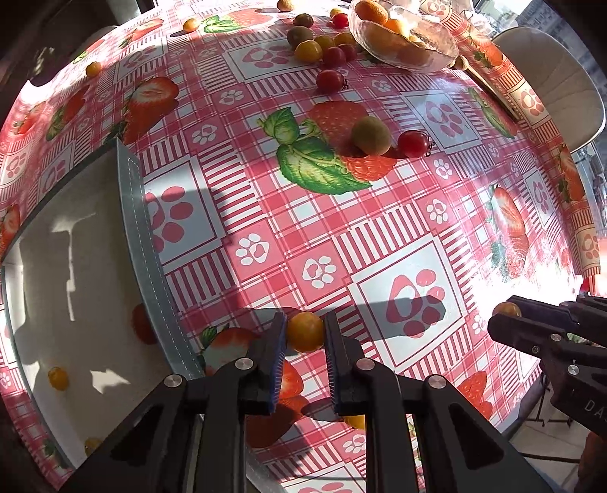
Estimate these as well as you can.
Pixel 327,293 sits 13.7 centimeters from the camera.
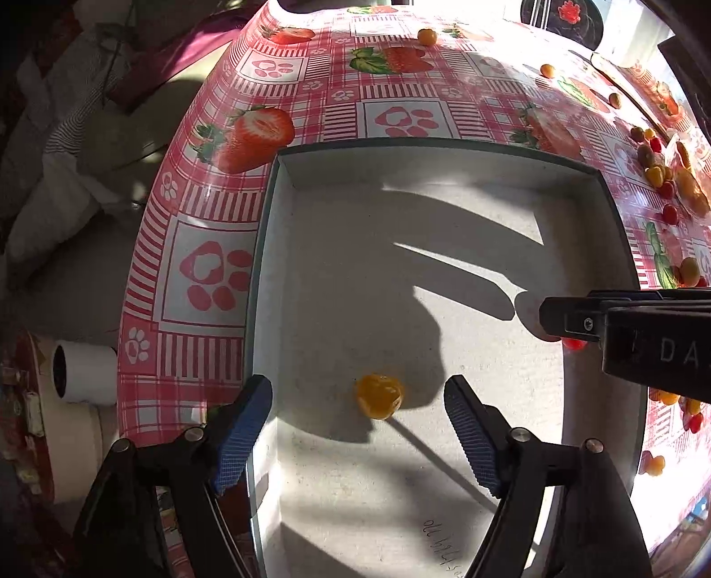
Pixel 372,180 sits 16.6 centimeters from the camera.
